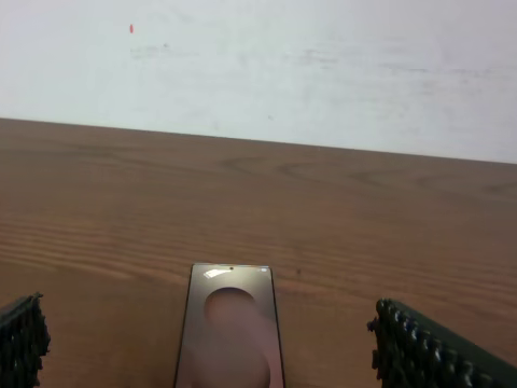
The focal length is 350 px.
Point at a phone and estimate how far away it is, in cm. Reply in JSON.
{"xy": [229, 354], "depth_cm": 26.7}
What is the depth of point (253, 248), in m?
0.37
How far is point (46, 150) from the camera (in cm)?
53.3
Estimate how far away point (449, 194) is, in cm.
50.0
